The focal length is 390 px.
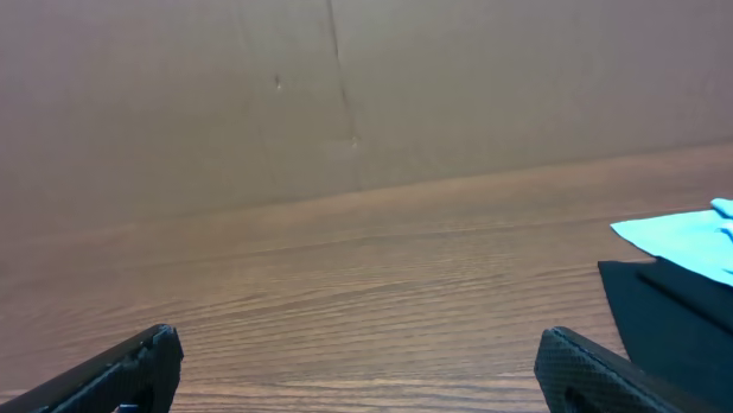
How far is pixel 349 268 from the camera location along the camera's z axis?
1.477 ft

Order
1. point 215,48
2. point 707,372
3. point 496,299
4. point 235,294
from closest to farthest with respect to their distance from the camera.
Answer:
point 707,372
point 496,299
point 235,294
point 215,48

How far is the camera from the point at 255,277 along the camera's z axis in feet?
1.553

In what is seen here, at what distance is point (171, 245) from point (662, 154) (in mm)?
749

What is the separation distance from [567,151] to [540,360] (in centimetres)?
57.9

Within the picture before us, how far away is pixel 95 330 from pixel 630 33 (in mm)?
778

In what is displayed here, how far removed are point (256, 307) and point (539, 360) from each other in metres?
0.368

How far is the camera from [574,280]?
362 mm

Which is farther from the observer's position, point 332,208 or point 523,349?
point 332,208

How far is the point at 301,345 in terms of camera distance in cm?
35.4

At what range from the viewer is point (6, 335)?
0.463m

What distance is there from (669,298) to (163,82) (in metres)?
0.701

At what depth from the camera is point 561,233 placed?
0.434 m

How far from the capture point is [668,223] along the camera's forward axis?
16.11 inches

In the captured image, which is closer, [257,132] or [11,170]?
[257,132]

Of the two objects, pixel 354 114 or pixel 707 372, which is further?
pixel 354 114

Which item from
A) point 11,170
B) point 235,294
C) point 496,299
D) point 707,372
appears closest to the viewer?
point 707,372

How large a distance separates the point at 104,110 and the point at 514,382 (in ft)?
2.352

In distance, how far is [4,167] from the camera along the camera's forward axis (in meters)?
0.701

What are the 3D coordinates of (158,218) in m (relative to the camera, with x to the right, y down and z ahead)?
(-0.393, 0.024, 0.715)

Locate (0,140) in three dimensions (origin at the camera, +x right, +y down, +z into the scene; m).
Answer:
(-0.664, -0.119, 0.677)

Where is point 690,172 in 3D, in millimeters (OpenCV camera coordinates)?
(416, -43, 497)

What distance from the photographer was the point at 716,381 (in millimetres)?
251
